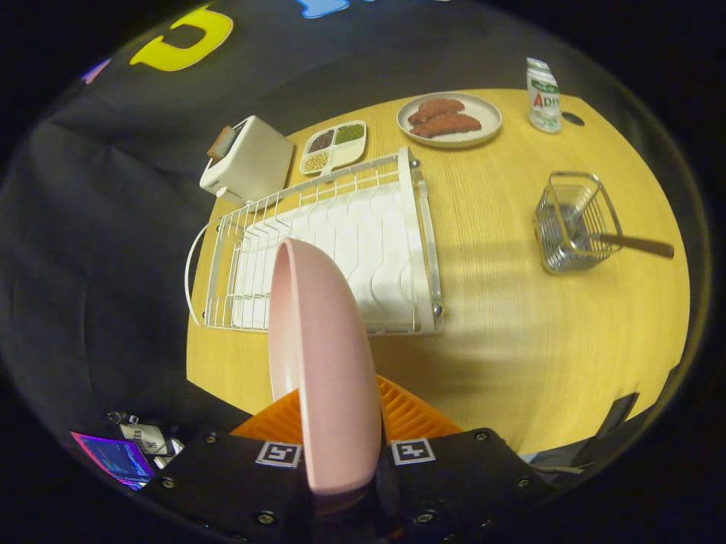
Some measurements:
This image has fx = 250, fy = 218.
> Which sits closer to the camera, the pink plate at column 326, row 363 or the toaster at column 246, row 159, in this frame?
Measured from the camera, the closer of the pink plate at column 326, row 363 and the toaster at column 246, row 159 is the pink plate.
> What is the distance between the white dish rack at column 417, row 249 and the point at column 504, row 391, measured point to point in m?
As the crow flies, the white dish rack at column 417, row 249 to the point at column 504, row 391 is 0.222 m.
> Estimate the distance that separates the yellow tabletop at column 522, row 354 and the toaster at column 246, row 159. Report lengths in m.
distance from the yellow tabletop at column 522, row 354 to the toaster at column 246, row 159 is roughly 0.569 m
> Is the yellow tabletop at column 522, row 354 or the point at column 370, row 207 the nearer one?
Comparing the yellow tabletop at column 522, row 354 and the point at column 370, row 207, the smaller distance from the camera belongs to the yellow tabletop at column 522, row 354.
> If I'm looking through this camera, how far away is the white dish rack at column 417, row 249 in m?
The z-distance from the camera to the white dish rack at column 417, row 249 is 0.201 m.
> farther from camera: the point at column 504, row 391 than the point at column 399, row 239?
Nope
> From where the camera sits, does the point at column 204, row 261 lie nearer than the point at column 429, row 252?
Nope
